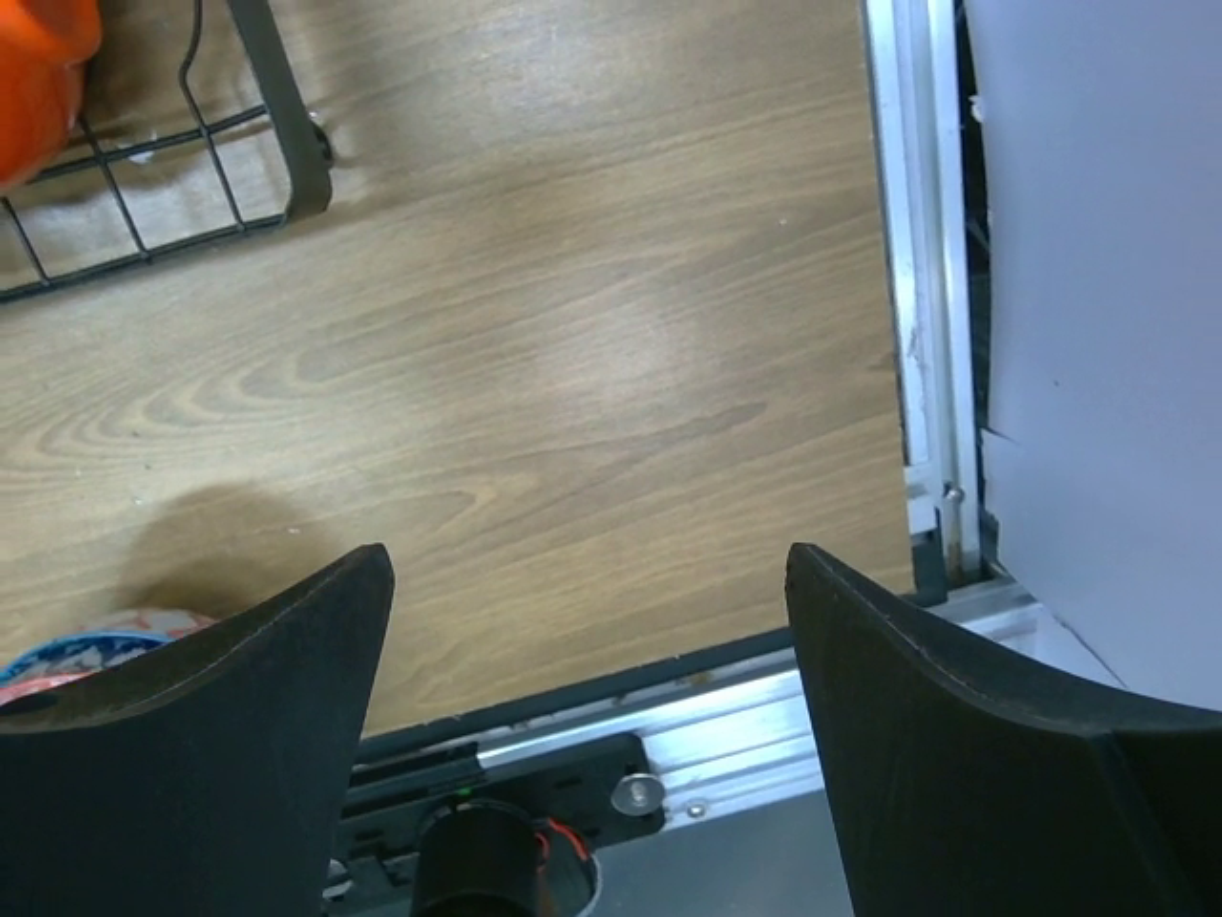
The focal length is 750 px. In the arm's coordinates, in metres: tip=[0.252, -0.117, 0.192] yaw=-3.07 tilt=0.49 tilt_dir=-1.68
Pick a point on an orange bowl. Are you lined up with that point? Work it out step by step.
Orange bowl: pixel (48, 37)
Spot straight below the gripper: (557, 349)
Error right in the picture ≈ -0.130 m
Error up in the picture ≈ 0.105 m
Picture right, in the arm's axes = (cos(yaw), sin(yaw)) = (cos(-3.07), sin(-3.07)) = (-0.997, -0.072)
Picture up, in the arm's axes = (-sin(yaw), cos(yaw)) = (0.072, -0.997)
Move = error right × picture right + error up × picture up = -0.130 × (-0.997, -0.072) + 0.105 × (0.072, -0.997) = (0.137, -0.095) m
Target = tip + move = (0.252, -0.117) + (0.137, -0.095) = (0.389, -0.212) m
Length of the move = √(0.137² + (-0.095)²) = 0.167 m
Lined up (within 0.02 m)? 0.167 ≥ 0.02, so no
